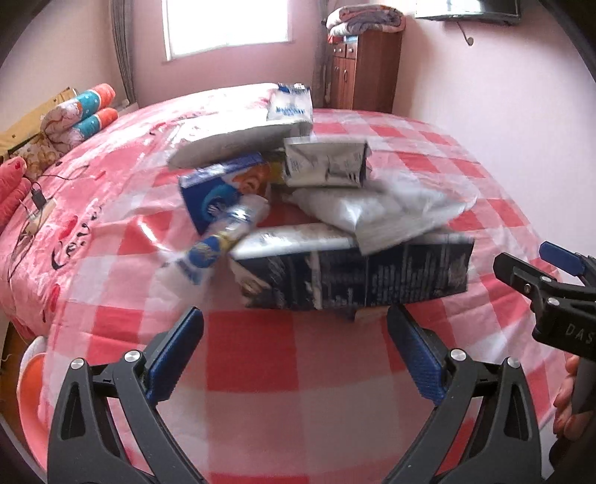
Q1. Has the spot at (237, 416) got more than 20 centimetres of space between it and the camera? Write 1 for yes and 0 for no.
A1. 0

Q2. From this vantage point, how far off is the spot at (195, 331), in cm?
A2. 9.7 centimetres.

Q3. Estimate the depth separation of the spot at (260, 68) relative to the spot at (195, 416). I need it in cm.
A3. 184.8 centimetres.

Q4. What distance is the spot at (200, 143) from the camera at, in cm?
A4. 18.0 centimetres.

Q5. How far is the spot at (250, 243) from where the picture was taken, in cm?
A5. 11.3 centimetres.

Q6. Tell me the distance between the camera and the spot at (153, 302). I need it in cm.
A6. 14.7 centimetres.

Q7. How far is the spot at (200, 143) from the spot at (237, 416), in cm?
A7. 21.1 centimetres.

